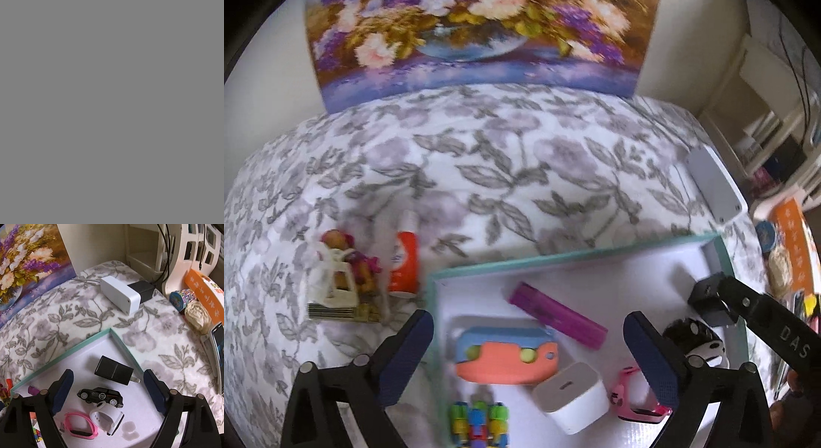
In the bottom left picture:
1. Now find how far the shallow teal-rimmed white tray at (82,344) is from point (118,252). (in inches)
Just about 17.7 inches.
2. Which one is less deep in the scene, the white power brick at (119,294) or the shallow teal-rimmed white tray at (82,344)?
The shallow teal-rimmed white tray is nearer.
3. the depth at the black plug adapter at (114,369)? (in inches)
Depth: 5.6 inches.
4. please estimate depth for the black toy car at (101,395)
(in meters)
It's roughly 0.135 meters from the lens.
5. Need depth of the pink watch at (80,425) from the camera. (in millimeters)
134 millimeters or so.
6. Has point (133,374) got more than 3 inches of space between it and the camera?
Yes.
